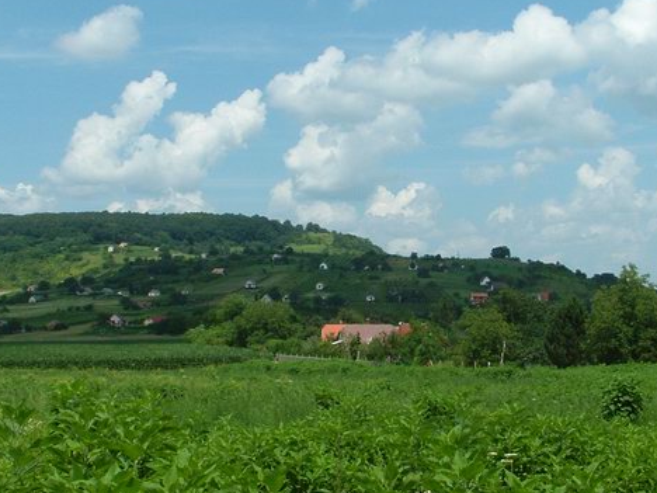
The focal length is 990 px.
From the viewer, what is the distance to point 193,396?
2622 cm

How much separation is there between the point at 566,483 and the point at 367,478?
3.45ft

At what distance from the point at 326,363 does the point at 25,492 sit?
50.1 meters

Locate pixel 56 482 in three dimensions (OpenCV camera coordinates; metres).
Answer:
(-1.21, 1.05, 4.45)

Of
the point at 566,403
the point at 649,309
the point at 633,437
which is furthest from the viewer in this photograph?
the point at 649,309

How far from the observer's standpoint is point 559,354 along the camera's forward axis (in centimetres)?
7880

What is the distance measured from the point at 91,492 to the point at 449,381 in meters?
37.8

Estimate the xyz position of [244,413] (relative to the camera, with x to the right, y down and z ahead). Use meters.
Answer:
(-1.79, 3.59, 21.27)

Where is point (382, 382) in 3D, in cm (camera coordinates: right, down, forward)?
(193, 487, 3526)

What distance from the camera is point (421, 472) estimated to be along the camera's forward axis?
612 centimetres

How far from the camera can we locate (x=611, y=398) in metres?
20.6

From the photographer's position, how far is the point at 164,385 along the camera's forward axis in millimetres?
32797

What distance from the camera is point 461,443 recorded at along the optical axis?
6.93 metres

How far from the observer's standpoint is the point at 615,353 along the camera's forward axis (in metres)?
73.8

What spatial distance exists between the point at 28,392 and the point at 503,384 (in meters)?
18.7

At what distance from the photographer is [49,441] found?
636 centimetres

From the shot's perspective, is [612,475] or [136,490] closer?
[136,490]

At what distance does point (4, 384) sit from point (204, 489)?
2795 centimetres

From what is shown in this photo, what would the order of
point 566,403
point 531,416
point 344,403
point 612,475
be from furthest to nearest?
point 566,403 > point 344,403 > point 531,416 > point 612,475

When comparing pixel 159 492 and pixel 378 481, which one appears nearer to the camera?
pixel 159 492

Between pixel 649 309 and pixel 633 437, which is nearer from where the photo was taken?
pixel 633 437

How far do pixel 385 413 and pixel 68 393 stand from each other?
6010mm

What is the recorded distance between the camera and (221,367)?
2272 inches
